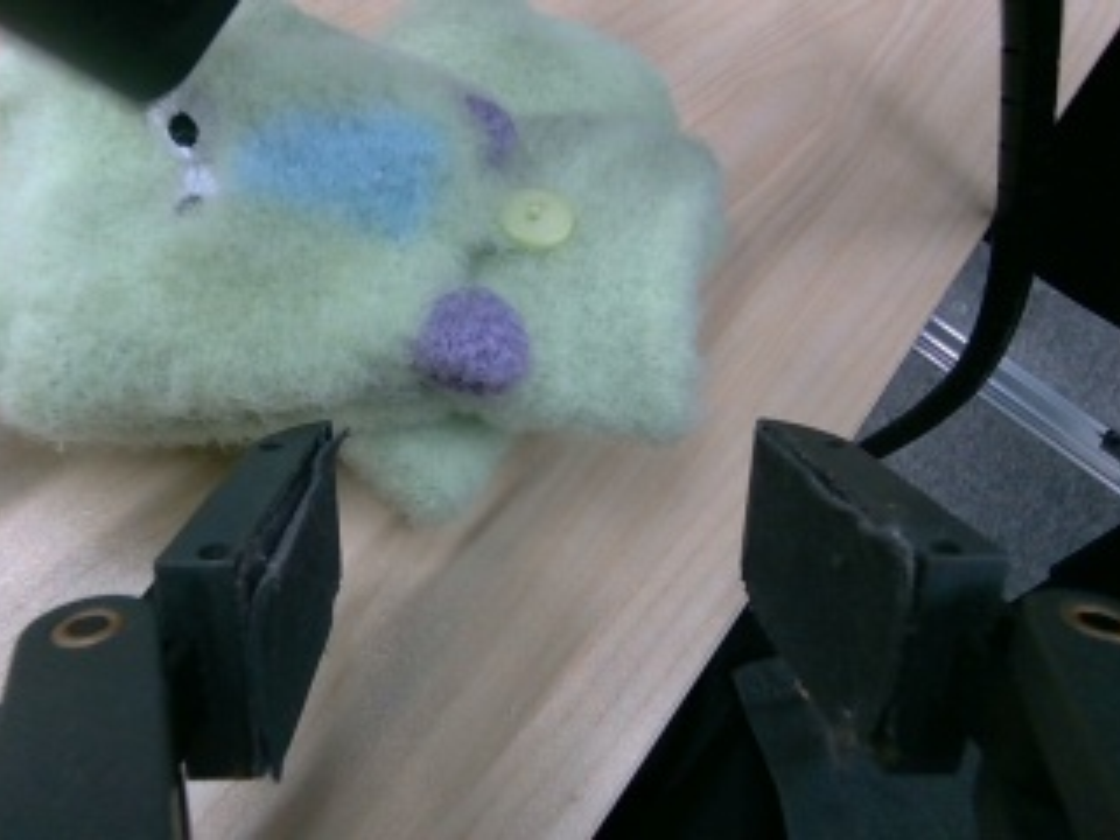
Input: Before I do anything, I need to know how wide the yellow button at column 537, row 218 is.
Output: approx. 1.2cm
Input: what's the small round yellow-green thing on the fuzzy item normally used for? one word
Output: Fastening
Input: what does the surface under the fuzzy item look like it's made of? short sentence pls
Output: It looks like light wood or a wood-effect laminate.
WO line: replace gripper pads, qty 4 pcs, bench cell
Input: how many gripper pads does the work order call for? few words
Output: 4 pcs
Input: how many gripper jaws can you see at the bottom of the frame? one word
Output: Two
